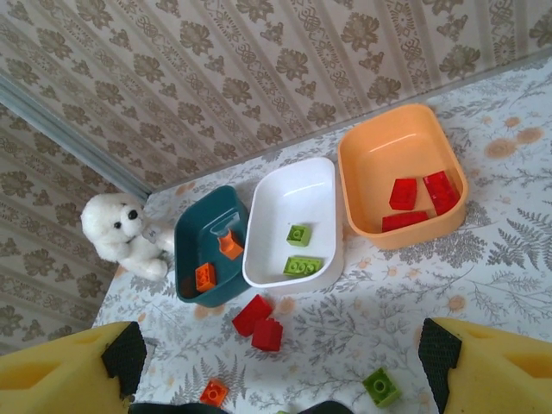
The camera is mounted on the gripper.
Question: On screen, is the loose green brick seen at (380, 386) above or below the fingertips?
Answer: below

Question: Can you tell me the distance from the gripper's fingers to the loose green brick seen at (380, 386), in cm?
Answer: 37.2cm

